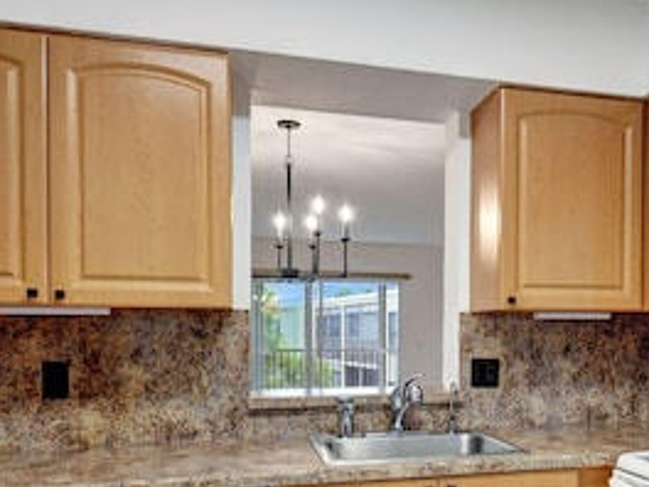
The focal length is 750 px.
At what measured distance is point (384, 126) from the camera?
13.3 ft

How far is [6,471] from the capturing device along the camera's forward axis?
6.50 feet

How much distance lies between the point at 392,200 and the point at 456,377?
369cm

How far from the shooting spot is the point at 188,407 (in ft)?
7.87

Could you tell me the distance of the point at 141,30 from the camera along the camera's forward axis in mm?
2215

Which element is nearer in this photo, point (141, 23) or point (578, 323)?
point (141, 23)

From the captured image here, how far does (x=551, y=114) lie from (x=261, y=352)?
564 cm

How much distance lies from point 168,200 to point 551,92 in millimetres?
1222

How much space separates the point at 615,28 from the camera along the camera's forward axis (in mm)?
2429

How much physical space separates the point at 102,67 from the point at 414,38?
2.84 feet

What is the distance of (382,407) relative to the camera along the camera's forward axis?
252 centimetres

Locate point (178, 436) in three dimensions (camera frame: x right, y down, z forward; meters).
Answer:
(-0.44, 0.60, 2.38)

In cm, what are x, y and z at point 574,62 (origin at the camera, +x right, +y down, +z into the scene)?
(81, -58, 240)

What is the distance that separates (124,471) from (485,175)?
4.69ft

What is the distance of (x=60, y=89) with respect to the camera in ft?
7.14

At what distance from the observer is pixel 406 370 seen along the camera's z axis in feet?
25.4

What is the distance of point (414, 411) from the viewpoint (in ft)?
8.25

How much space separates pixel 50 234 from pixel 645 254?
177cm

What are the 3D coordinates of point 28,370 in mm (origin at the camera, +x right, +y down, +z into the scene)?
(-842, 384, 2353)

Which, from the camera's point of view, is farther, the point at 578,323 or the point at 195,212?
the point at 578,323
